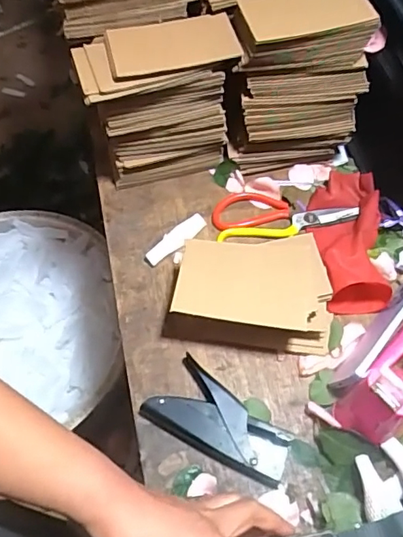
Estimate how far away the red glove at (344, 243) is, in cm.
63.1
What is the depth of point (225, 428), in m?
0.503
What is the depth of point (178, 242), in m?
0.625
